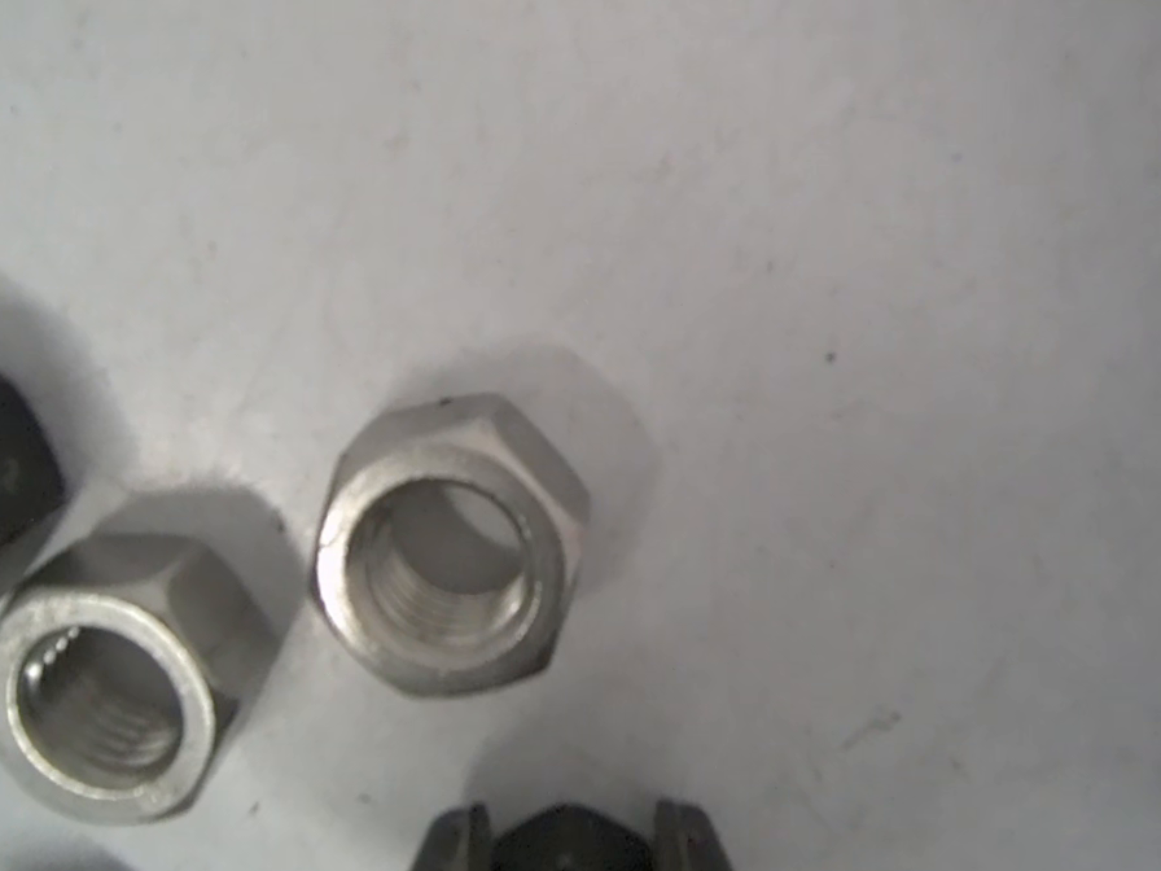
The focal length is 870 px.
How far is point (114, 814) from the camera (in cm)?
8.5
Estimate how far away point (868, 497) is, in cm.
8.5
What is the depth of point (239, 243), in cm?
8.2
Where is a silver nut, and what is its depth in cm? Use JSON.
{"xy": [452, 526], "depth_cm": 8.6}
